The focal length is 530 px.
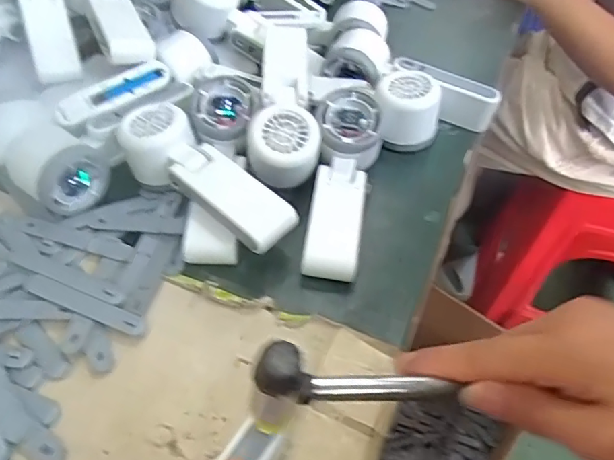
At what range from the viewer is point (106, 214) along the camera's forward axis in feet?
1.396

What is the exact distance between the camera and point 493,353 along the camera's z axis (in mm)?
268

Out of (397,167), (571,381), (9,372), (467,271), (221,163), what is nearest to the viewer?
(571,381)

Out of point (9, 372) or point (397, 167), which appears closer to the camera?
point (9, 372)

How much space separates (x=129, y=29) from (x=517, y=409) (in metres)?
0.432

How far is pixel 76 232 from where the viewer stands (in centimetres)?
41.4

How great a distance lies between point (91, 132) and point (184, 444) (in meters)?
0.259

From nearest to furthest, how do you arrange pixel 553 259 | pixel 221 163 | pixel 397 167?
1. pixel 221 163
2. pixel 397 167
3. pixel 553 259

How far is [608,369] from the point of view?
0.784 ft

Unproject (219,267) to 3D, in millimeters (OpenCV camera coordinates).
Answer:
(-66, 29, 405)

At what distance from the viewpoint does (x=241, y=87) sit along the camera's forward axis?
1.485 ft

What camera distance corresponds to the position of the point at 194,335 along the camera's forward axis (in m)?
0.371

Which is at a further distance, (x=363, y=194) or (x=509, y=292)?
(x=509, y=292)

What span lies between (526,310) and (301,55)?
29.11 inches

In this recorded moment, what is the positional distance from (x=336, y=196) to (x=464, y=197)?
2.481 ft

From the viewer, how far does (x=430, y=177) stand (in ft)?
1.552

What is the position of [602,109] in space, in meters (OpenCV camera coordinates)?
(0.390, -0.159, 0.706)

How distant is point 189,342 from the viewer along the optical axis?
368 millimetres

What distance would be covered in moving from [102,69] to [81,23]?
7.4cm

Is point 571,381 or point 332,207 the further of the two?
point 332,207

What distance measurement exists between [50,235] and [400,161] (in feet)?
0.981

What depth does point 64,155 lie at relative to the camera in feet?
1.337

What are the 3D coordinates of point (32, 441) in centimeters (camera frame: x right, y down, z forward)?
(-16.2, 12.5, 31.6)
